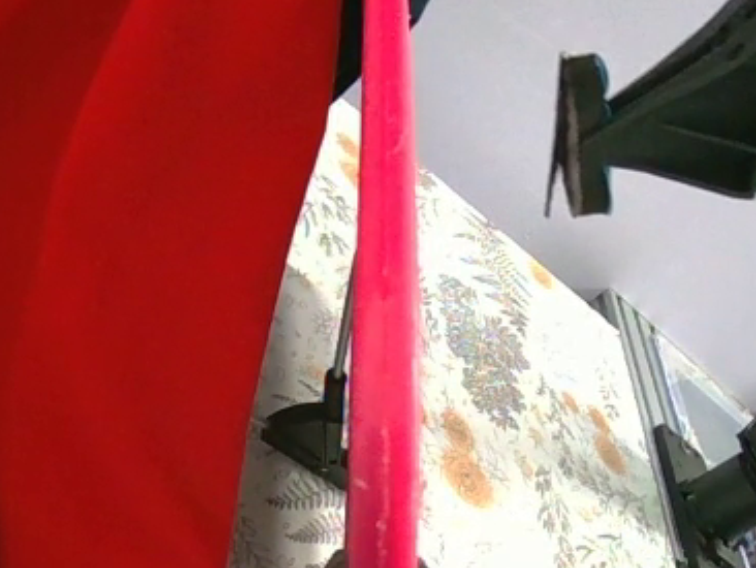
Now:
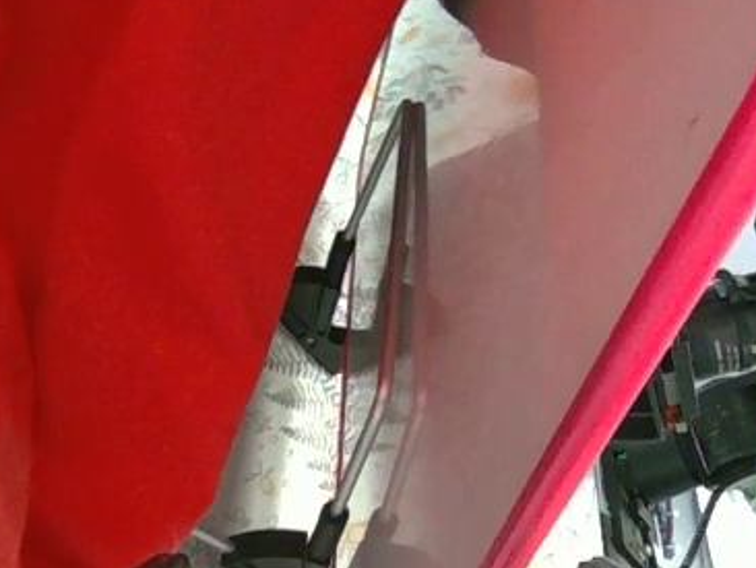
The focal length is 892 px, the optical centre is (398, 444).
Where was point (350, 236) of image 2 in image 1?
[339, 371]
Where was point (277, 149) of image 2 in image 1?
[195, 371]
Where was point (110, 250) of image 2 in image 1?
[57, 495]
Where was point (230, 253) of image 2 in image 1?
[169, 476]
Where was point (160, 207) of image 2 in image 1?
[94, 448]
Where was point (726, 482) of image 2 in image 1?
out of view
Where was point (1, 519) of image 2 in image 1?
out of view
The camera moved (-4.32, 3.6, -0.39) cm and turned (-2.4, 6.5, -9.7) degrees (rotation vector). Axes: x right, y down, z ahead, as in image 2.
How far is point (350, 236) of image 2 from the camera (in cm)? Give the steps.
In image 1: (339, 371)
Lens distortion: small
Without the rotation = (339, 371) rotated by (2.4, -6.5, 9.7) degrees = (253, 314)
Parallax in x = 253 - 350 = -97 px
Pixels from centre = 253 - 398 = -145 px
Depth = (focal length · move right - pixels from centre · move ahead) / parallax = (892 · (-4.32) - (-145) · (-0.39)) / (-97) = (-3853.44 - 56.55) / (-97) = -3909.99 / (-97) = 40.3 cm
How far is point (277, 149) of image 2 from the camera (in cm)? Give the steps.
In image 1: (195, 371)
Lens distortion: small
Without the rotation = (195, 371) rotated by (2.4, -6.5, 9.7) degrees = (104, 287)
Parallax in x = 104 - 277 = -173 px
Pixels from centre = 104 - 398 = -294 px
Depth = (focal length · move right - pixels from centre · move ahead) / parallax = (892 · (-4.32) - (-294) · (-0.39)) / (-173) = (-3853.44 - 114.66) / (-173) = -3968.1 / (-173) = 22.9 cm
